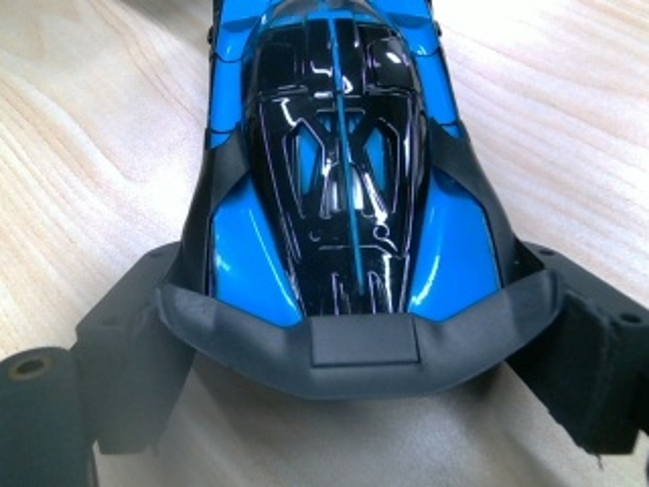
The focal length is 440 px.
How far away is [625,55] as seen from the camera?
0.156m

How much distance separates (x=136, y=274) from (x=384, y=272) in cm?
4.3

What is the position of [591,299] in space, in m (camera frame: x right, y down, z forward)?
(0.041, 0.009, 0.069)

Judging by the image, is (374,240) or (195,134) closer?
(374,240)

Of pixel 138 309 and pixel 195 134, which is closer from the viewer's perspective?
pixel 138 309

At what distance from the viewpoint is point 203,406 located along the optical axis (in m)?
0.095

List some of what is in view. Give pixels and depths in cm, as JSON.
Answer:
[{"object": "car", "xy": [343, 153], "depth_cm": 8.0}]

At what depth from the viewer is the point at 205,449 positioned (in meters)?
0.091

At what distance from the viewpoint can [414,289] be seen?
0.072 m

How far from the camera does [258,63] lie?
90mm

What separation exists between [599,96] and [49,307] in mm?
174

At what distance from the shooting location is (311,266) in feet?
0.240

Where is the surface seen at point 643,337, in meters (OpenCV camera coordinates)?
(0.044, 0.013, 0.063)

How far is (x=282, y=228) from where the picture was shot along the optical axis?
7.6 cm

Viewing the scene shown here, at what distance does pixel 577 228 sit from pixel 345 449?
84 millimetres

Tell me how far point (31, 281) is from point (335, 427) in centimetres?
8.4

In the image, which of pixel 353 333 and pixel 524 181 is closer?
pixel 353 333

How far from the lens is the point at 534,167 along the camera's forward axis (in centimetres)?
13.1
